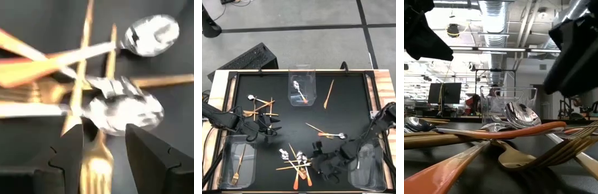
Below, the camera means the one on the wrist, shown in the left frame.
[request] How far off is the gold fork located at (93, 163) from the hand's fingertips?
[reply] That's about 5.2 centimeters.
